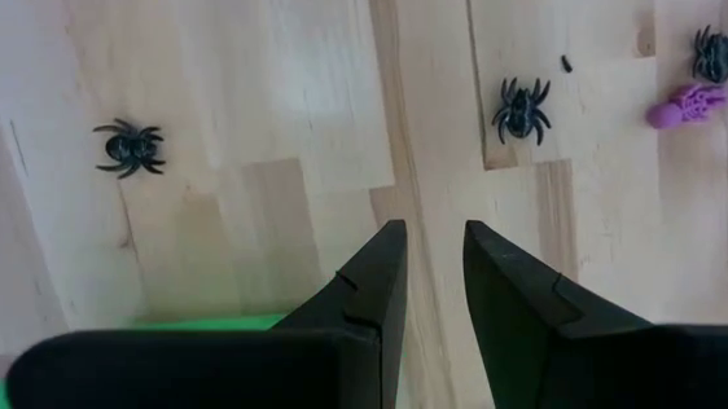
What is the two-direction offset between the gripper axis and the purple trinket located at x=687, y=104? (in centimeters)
right 12.1, up 1.8
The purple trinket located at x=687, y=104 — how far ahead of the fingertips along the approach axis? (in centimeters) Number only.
9.5
